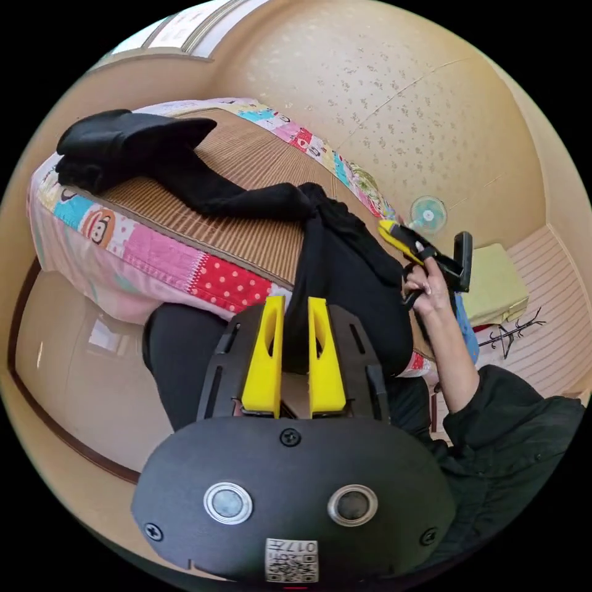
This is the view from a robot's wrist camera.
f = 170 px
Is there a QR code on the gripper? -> Yes, there is a QR code label on it.
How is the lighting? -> Bright and fairly even
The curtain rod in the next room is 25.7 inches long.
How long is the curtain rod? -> 25.7 inches
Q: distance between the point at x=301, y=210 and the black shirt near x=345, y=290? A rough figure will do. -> 20 cm
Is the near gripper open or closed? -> Open
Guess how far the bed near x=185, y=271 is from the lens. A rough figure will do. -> 21 cm
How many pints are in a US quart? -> Two pints
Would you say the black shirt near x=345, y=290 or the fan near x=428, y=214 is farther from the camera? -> the fan
